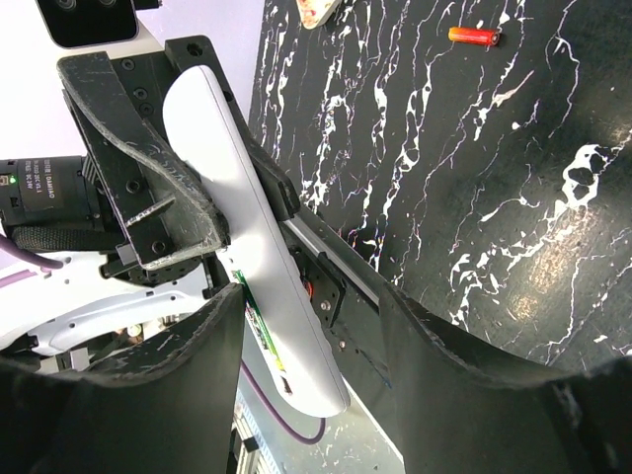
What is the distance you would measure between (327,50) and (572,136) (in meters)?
0.317

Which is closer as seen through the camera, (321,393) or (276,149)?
(321,393)

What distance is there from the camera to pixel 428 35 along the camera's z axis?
1.154ft

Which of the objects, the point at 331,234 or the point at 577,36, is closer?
the point at 577,36

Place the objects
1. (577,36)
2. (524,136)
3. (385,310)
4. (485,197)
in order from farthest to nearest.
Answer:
(485,197)
(524,136)
(577,36)
(385,310)

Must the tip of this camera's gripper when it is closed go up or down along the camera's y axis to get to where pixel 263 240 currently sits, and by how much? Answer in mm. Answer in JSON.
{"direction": "up", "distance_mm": 20}

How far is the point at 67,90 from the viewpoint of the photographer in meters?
0.164

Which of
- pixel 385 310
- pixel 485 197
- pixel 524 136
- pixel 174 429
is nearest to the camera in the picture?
pixel 174 429

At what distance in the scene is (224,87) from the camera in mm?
185

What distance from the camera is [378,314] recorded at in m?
0.447

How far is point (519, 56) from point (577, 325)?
0.658ft

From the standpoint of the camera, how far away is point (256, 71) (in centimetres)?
64.2

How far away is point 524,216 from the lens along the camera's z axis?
295mm

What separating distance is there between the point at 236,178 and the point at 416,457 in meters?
0.101

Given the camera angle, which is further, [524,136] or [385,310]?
[524,136]

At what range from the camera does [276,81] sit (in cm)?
59.3

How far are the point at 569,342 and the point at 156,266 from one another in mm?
281

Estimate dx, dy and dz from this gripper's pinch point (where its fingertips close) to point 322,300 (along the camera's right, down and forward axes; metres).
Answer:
(0.005, 0.060, 0.371)

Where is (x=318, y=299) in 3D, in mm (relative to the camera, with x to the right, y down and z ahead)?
(-2, 80, 531)

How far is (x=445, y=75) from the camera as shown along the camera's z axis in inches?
13.43

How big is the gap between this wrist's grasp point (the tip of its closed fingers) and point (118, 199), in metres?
0.101

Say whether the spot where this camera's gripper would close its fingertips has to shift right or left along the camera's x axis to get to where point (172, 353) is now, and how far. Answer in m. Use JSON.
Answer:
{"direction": "left", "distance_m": 0.029}

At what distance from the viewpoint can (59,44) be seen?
0.612ft

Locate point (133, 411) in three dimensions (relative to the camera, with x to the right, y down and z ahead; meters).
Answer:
(-0.027, 0.025, 0.057)

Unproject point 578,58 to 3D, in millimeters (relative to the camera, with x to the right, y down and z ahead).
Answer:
(172, -121, 255)

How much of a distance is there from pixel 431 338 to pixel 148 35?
0.214 m

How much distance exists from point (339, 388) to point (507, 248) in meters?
0.225
